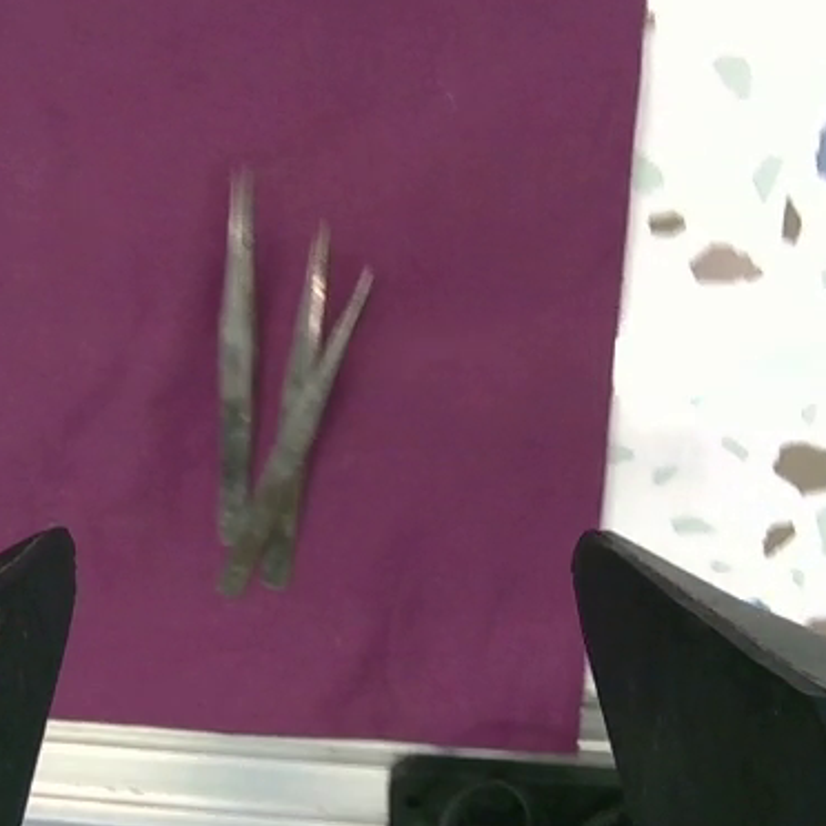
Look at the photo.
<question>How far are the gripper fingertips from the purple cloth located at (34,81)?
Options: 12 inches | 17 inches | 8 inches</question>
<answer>8 inches</answer>
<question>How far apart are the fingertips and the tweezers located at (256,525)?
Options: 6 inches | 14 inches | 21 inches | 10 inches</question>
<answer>6 inches</answer>
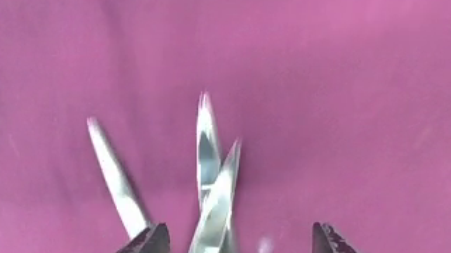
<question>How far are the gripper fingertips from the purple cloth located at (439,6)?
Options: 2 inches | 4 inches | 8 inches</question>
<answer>4 inches</answer>
